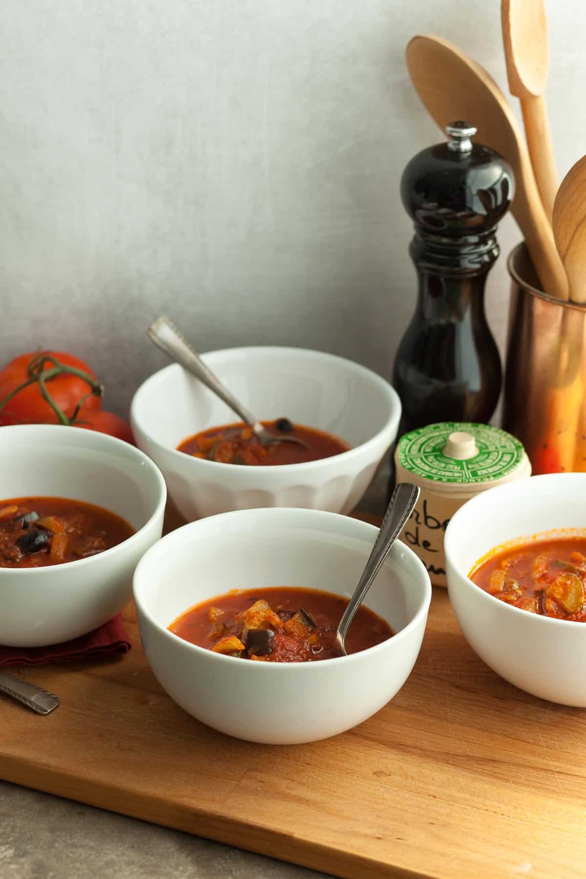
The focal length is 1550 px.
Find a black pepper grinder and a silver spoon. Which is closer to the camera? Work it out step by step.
Black pepper grinder: pixel (450, 282), depth ≈ 95.0 cm
Silver spoon: pixel (380, 553), depth ≈ 82.1 cm
Comparison: 82.1 < 95.0
Closer to the camera: silver spoon
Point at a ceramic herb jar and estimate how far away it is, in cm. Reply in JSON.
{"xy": [452, 478], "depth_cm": 89.8}
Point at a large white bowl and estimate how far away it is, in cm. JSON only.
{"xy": [279, 564], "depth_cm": 86.0}
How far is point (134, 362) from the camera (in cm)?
107.6
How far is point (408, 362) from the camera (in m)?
0.977
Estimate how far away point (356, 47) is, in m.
0.958
